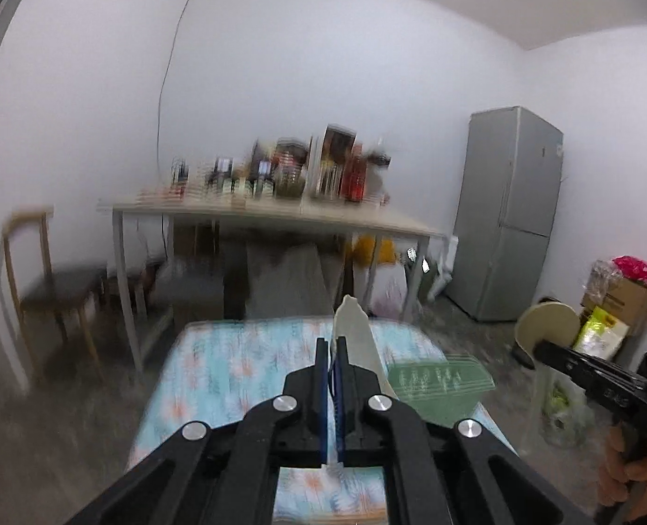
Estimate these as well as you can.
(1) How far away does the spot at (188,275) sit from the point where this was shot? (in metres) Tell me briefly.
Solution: Close to 1.1 metres.
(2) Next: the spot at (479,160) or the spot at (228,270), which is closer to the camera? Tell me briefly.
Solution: That would be the spot at (228,270).
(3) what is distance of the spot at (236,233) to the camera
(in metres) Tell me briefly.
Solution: Roughly 1.9 metres.
